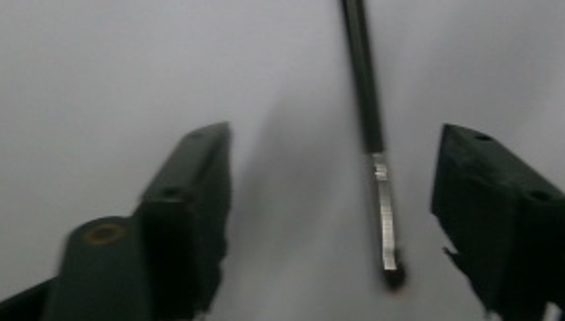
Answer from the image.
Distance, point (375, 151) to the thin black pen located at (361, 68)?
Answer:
About 2.7 centimeters
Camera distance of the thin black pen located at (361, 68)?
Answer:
About 12.8 centimeters
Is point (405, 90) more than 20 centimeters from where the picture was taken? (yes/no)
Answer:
No
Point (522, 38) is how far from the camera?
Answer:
About 13.3 centimeters
